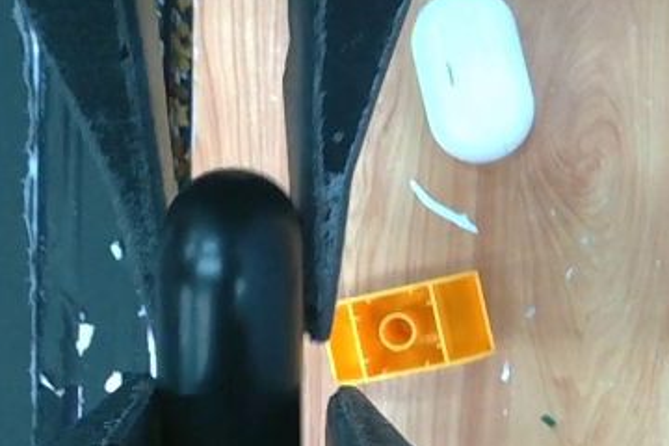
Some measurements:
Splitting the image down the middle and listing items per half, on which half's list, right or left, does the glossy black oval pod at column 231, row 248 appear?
left

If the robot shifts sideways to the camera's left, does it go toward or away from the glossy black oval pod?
toward

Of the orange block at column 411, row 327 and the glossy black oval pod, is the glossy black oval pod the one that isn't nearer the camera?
no

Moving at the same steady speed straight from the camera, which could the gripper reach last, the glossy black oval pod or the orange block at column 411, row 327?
the orange block

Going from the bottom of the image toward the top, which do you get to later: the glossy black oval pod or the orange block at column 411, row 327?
the glossy black oval pod

